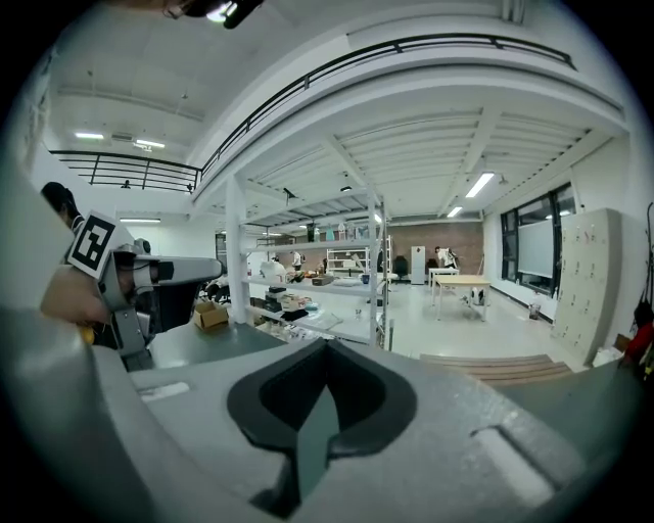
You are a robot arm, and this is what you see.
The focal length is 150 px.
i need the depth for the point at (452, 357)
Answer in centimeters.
136.9cm
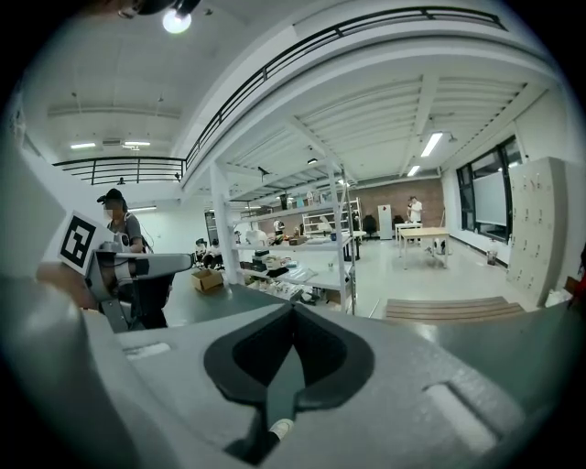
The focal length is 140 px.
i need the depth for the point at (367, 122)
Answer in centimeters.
185.1cm
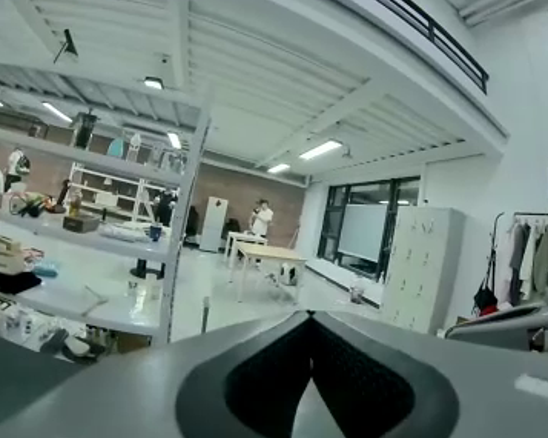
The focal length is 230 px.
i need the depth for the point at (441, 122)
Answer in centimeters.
190.2cm
